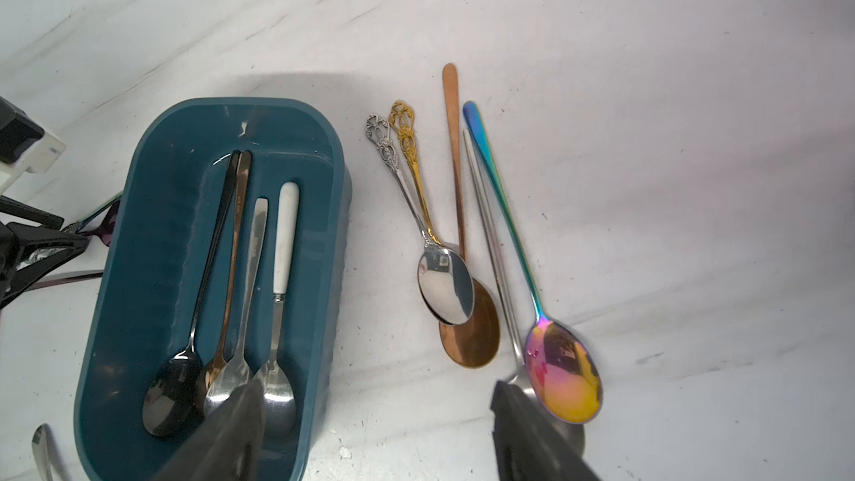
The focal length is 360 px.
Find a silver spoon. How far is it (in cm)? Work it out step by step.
Location: (445, 281)
Endpoints: (376, 115), (461, 323)
Size in pixels = sqrt((461 - 376)^2 + (323 - 115)^2) = 225 px
Real size: about 16.3 cm
Depth = focal length * real size / size in pixels = 360 * 16.3 / 225 = 26.1 cm
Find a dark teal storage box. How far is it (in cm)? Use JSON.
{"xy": [175, 176], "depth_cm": 29.3}
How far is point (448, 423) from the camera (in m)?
0.241
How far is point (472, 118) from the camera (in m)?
0.277
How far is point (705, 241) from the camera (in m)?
0.229
